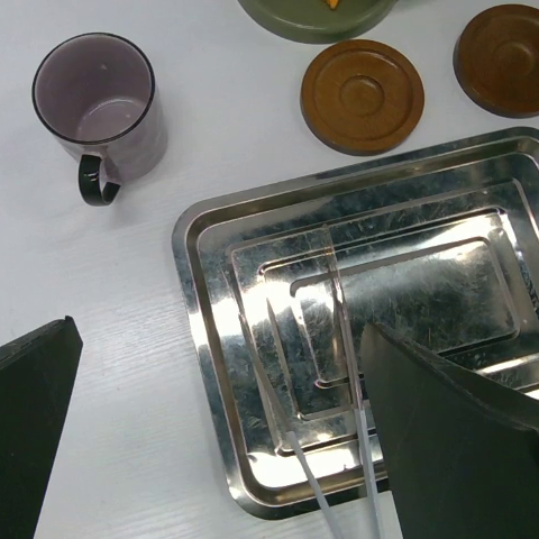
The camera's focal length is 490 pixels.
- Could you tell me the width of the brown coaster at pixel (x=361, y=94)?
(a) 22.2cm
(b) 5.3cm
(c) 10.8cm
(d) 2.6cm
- c
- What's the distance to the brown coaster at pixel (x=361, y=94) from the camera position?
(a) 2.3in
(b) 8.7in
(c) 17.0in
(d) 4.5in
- c
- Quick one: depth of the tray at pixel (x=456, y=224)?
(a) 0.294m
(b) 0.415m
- b
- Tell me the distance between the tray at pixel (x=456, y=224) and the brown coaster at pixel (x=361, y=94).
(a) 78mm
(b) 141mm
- b
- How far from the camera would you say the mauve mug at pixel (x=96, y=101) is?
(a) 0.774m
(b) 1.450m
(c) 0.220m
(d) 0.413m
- d
